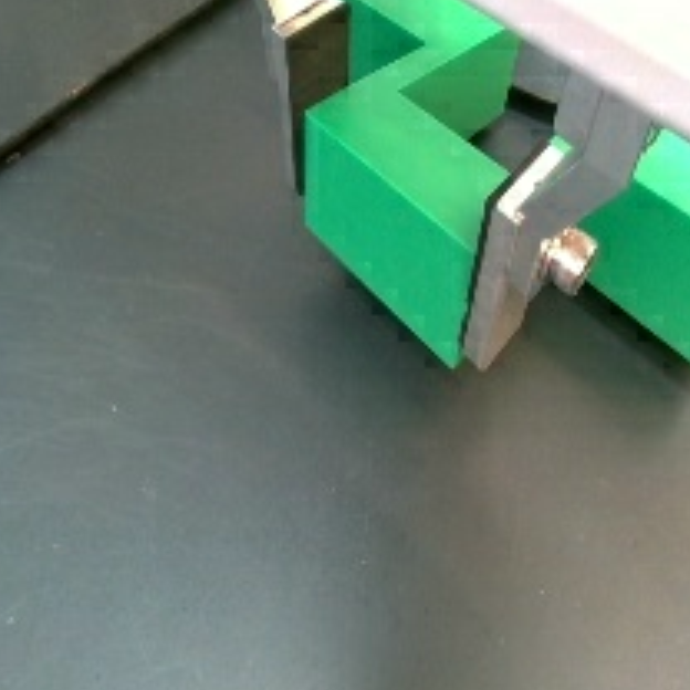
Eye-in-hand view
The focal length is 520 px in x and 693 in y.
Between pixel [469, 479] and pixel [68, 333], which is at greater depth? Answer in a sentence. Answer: Between pixel [68, 333] and pixel [469, 479], the one that lies farther from the camera is pixel [68, 333].
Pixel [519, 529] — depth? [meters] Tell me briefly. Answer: Pixel [519, 529] has a depth from the camera of 0.131m.
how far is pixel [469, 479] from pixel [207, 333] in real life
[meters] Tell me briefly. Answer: distance from pixel [207, 333] to pixel [469, 479] is roughly 0.086m
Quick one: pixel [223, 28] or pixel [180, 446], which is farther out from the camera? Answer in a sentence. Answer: From the camera's viewpoint, the farther of pixel [180, 446] and pixel [223, 28] is pixel [223, 28].
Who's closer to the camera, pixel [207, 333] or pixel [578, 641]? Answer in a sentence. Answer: For pixel [207, 333] versus pixel [578, 641], closer to the camera is pixel [578, 641].
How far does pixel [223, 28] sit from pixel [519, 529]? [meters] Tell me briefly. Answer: The straight-line distance between pixel [519, 529] and pixel [223, 28] is 0.225m.
